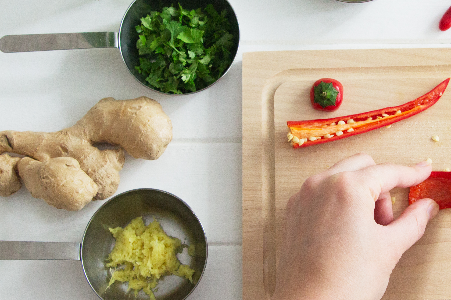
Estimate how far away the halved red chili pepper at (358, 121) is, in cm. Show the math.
Opposite edges: (287, 136), (442, 94)
Actual span ≈ 11.0 cm
Apparent span = √((442 − 287)² + (136 − 94)²) = 161 px
Focal length ≈ 860 px
Distance = focal length × actual span / apparent span = 860 × 11.0 / 161 = 58.8 cm
